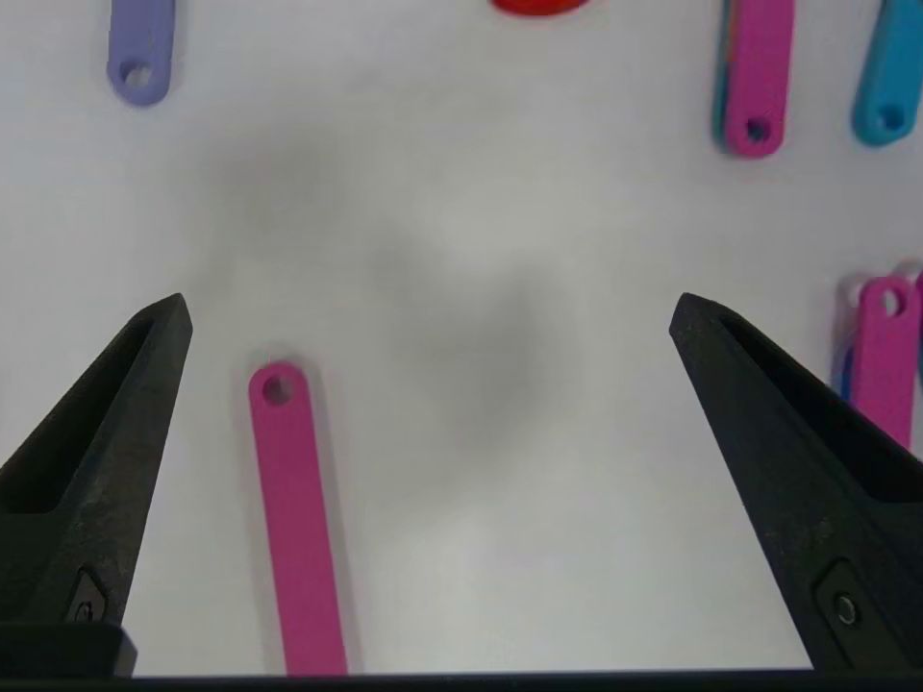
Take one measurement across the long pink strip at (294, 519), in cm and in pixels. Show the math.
Actual size ≈ 1.8 cm
Edge pixels: (267, 523), (326, 515)
Size in the image = √((326 − 267)² + (523 − 515)²) = 60 px
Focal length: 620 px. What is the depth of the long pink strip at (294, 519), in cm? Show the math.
Depth = focal length × actual size / size in the image = 620 × 1.8 / 60 = 18.6 cm
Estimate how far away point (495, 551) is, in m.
0.199
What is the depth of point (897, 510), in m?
0.073
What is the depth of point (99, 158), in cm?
20.0
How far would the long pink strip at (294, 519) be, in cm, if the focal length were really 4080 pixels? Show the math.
Depth = focal length × actual size / size in the image = 4080 × 1.8 / 60 = 122.4 cm
